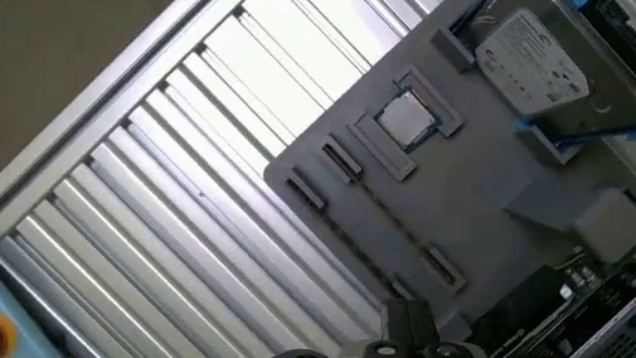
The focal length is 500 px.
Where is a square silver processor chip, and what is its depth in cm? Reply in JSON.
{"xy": [407, 117], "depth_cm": 35.9}
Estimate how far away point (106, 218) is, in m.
0.38
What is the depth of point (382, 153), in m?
0.36
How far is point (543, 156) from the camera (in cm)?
35.5
